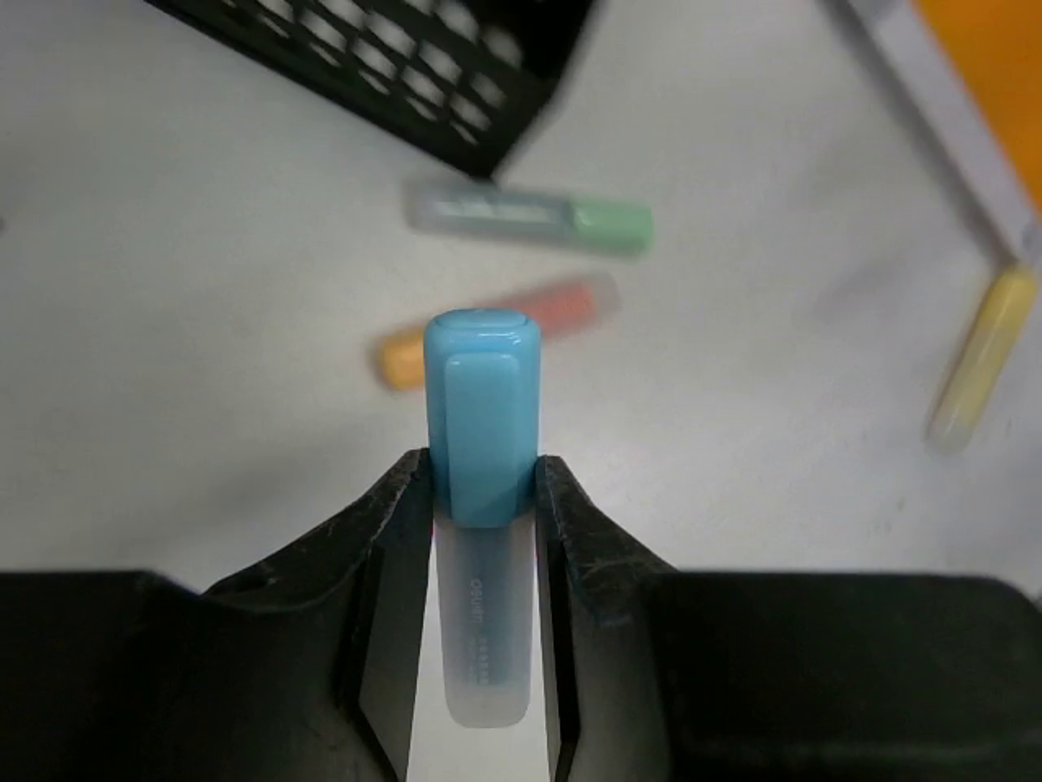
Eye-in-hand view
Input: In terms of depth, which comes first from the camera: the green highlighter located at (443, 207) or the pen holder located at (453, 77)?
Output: pen holder
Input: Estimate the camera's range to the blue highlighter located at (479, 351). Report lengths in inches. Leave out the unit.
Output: 4.8
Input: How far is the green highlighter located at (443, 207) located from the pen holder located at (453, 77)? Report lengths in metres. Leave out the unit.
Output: 0.068
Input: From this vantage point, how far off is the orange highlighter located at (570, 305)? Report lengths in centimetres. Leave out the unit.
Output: 31.8
